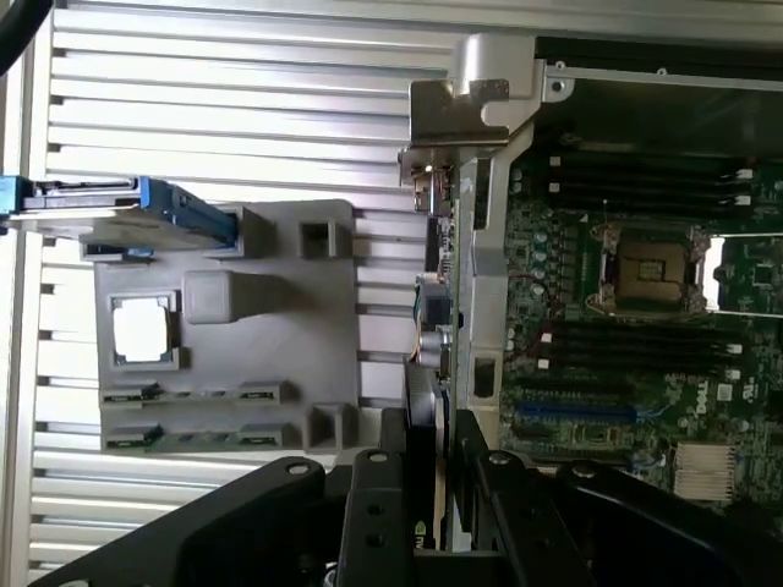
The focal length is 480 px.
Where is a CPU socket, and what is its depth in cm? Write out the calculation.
Location: (649, 262)
Opposite edges: (601, 269), (696, 274)
Apparent size = √((696 - 601)² + (274 - 269)²) = 95 px
Physical size ≈ 7.5 cm
Depth = focal length × physical size / apparent size = 480 × 7.5 / 95 = 37.9 cm
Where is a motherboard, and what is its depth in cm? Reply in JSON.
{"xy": [642, 366], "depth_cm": 38.3}
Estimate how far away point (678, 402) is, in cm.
38.4
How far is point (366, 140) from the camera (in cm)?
40.6
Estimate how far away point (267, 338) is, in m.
0.40
